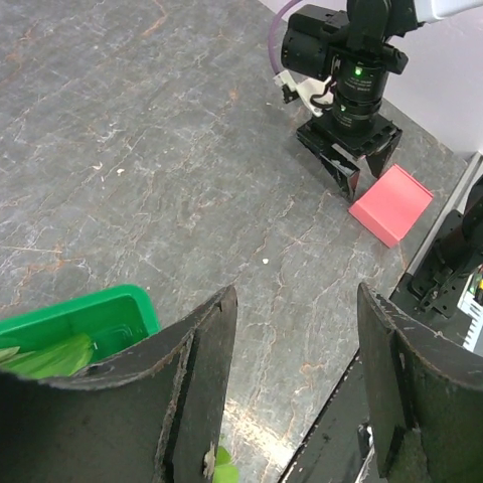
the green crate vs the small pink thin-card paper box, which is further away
The small pink thin-card paper box

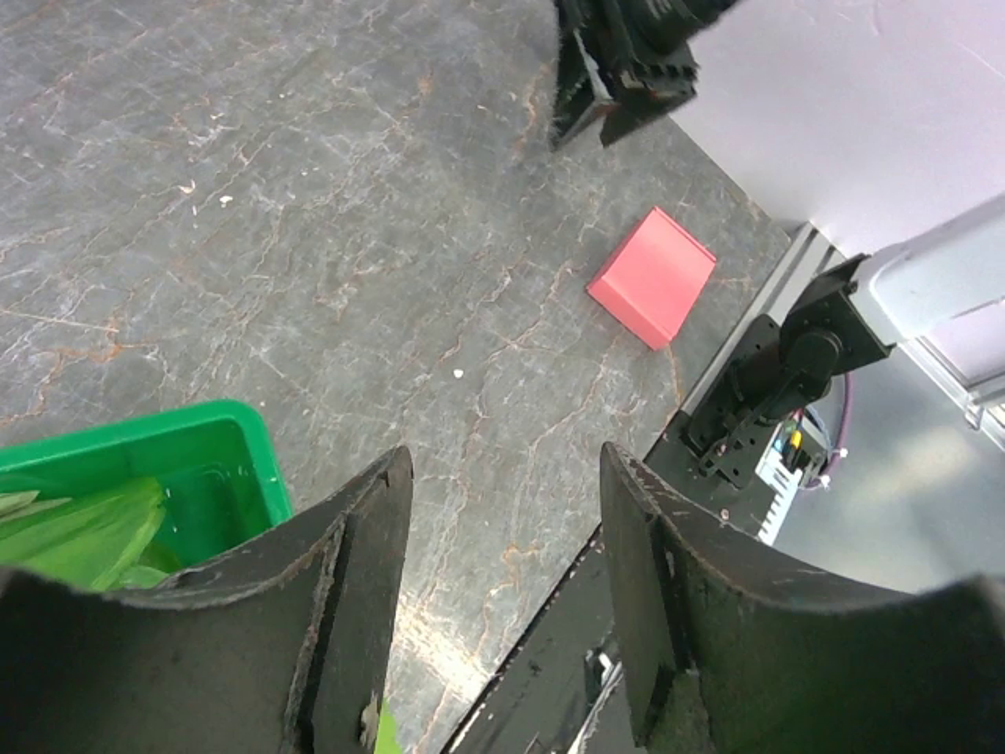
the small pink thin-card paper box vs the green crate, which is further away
The small pink thin-card paper box

